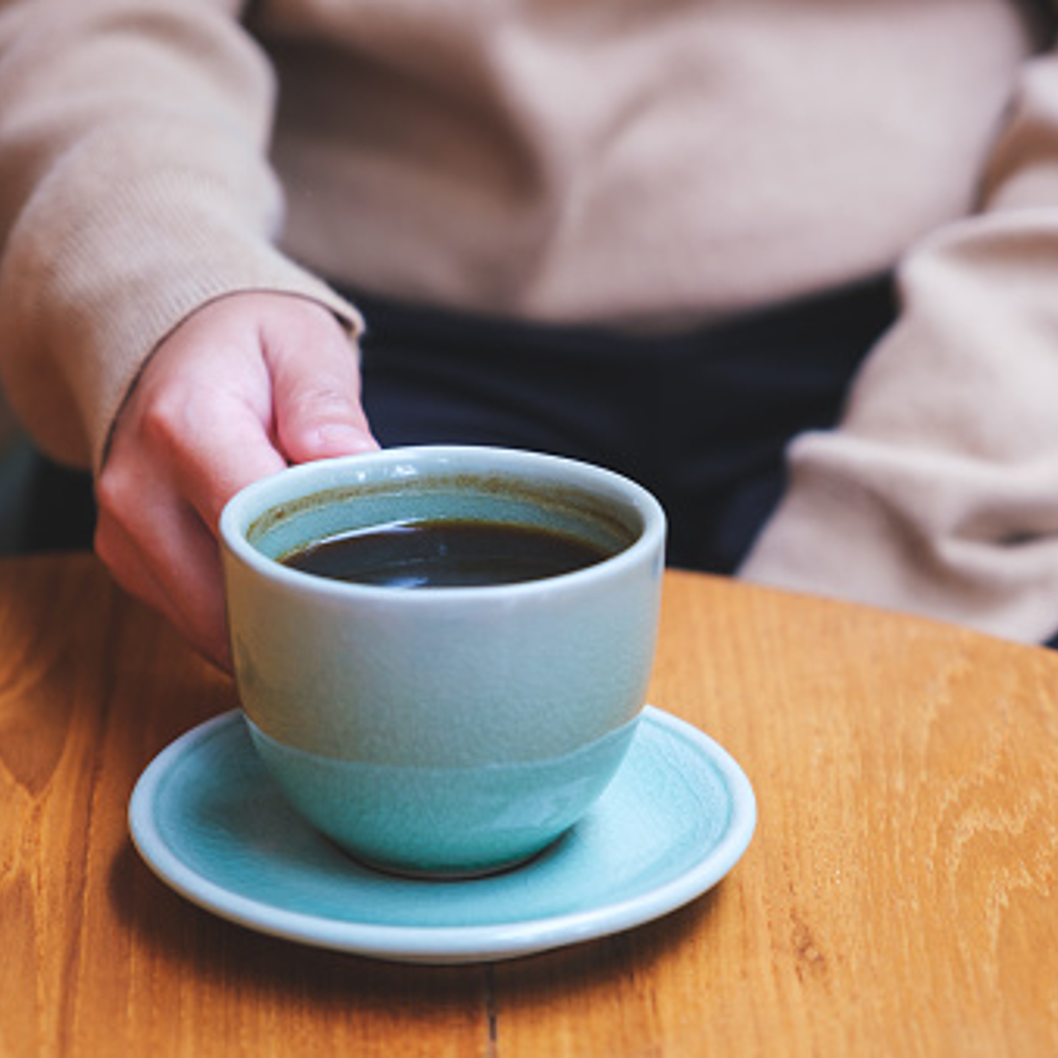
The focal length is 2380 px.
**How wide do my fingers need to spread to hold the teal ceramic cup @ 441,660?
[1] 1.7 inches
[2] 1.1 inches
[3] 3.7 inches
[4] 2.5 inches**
[3] 3.7 inches

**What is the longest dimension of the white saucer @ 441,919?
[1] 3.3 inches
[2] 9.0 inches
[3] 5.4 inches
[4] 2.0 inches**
[3] 5.4 inches

